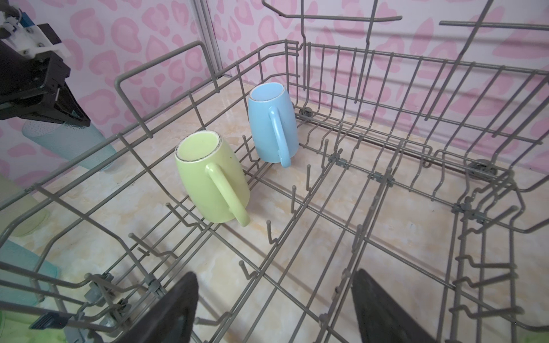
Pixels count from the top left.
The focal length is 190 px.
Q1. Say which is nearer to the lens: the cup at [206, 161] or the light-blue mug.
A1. cup

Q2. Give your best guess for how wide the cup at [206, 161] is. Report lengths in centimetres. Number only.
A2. 7.1

